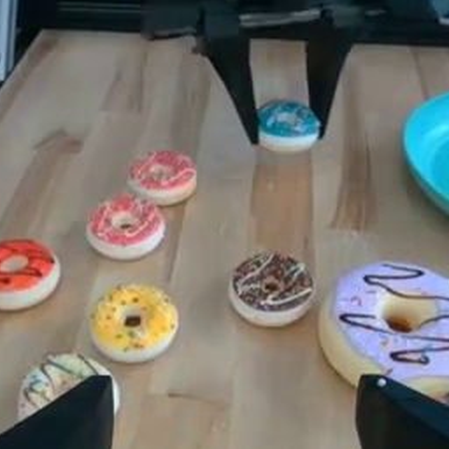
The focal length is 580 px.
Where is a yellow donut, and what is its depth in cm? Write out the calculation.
Position in the image: (135, 311)
Edges: (92, 323), (178, 323)
Span in the image = 178 - 92 = 86 px
Actual span ≈ 4.6 cm
Depth = focal length * actual span / span in the image = 580 * 4.6 / 86 = 31.0 cm
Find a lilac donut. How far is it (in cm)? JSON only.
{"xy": [400, 330], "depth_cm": 30.8}
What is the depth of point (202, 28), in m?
0.362
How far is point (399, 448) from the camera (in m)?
0.089
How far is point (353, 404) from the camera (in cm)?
29.2
